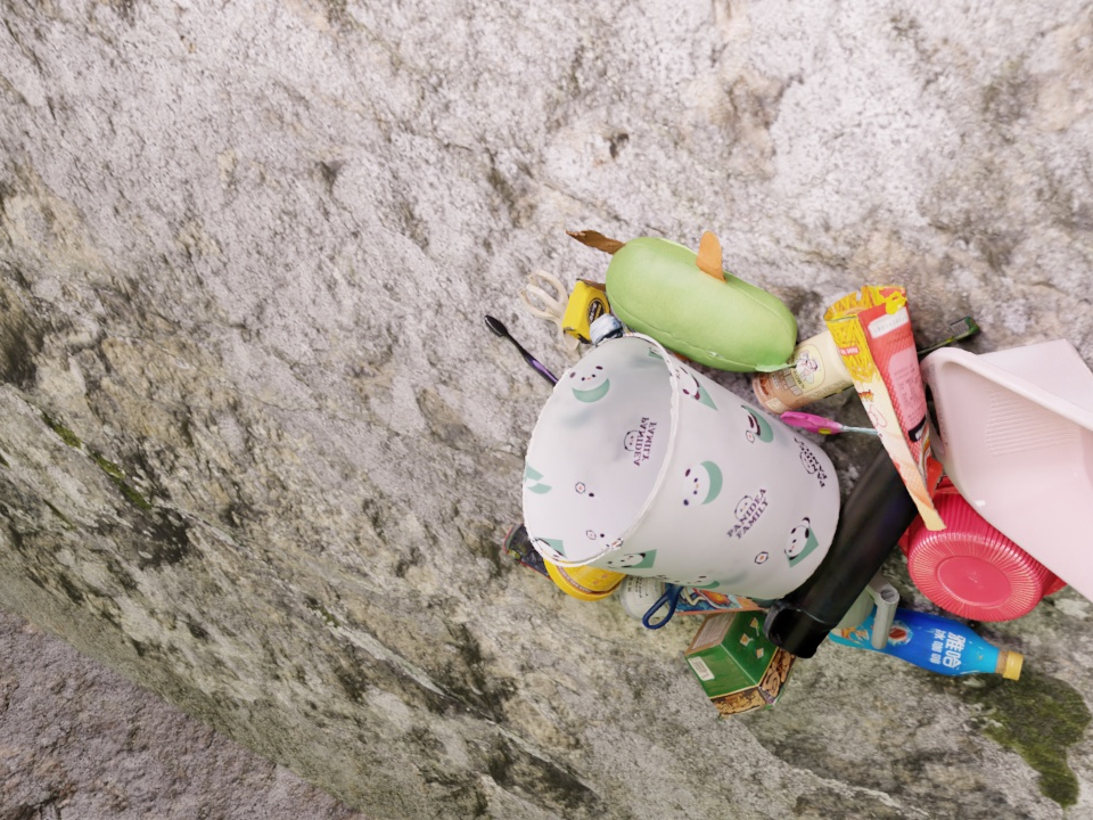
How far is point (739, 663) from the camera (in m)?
1.325
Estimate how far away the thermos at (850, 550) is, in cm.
107.7
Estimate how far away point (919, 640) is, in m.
1.190
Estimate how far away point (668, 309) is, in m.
0.962
